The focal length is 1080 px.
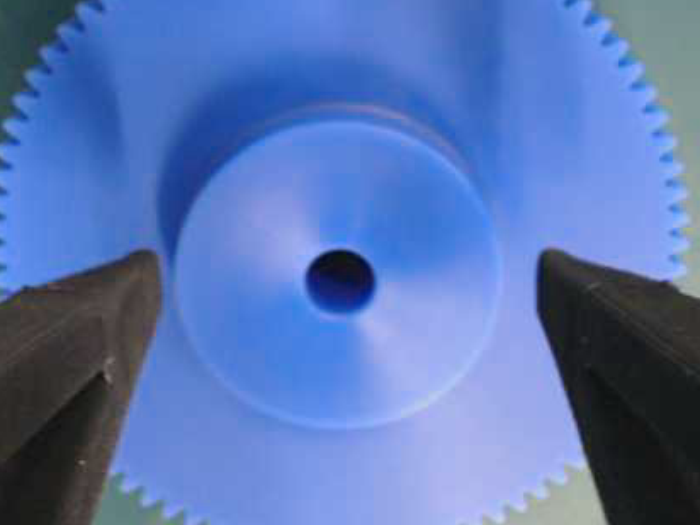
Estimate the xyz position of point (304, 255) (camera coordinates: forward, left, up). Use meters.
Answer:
(0.181, 0.008, 0.001)

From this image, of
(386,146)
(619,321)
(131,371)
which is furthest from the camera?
(386,146)

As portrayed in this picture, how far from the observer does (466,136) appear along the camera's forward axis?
183mm

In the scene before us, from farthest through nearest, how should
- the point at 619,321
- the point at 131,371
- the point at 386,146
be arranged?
the point at 386,146 → the point at 131,371 → the point at 619,321

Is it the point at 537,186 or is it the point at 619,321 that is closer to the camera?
the point at 619,321

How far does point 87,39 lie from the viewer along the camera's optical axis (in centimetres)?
17.8

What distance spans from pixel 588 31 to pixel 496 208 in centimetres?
3.4

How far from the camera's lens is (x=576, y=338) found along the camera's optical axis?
0.476 feet

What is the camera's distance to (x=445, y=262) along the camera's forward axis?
183 millimetres

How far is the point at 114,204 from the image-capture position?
18.7 centimetres

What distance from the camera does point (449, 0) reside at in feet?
0.579

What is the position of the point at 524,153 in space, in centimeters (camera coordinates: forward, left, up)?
(18.5, -3.0, 1.9)

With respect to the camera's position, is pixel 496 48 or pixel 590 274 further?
pixel 496 48

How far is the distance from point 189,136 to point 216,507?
0.072 meters

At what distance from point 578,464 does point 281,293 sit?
2.66 inches

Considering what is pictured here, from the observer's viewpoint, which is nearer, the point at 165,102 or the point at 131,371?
the point at 131,371

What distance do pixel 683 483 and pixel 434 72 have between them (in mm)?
81

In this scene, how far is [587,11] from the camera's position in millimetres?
180

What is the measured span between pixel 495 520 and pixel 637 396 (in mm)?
96

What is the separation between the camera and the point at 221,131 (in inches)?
7.15

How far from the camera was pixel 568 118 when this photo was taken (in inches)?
7.23

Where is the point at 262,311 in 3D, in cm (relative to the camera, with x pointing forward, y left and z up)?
(18.5, 1.5, -0.8)

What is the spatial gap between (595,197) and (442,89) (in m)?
0.034
